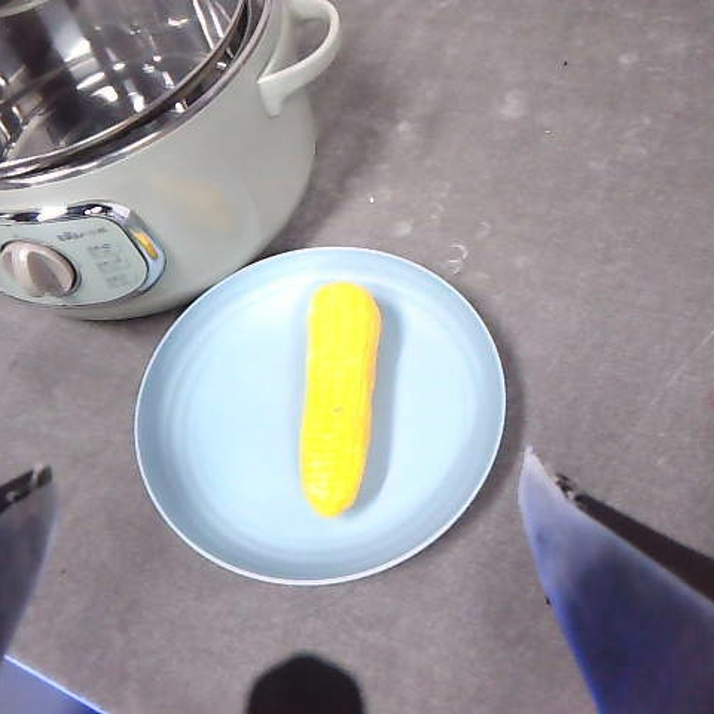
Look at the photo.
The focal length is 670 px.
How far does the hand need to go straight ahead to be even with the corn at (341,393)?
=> The corn at (341,393): 19.8 centimeters.
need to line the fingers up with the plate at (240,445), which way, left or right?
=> Hmm, left.
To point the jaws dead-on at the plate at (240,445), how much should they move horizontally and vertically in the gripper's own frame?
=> Move 3.0 centimeters to the left and 11.0 centimeters down.
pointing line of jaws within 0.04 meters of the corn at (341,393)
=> no
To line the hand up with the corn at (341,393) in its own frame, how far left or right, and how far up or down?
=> The in-plane displacement from the gripper axis to the corn at (341,393) amounts to 2.5 centimeters to the right and 7.0 centimeters down.
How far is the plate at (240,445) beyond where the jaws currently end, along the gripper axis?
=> 21.4 centimeters ahead.
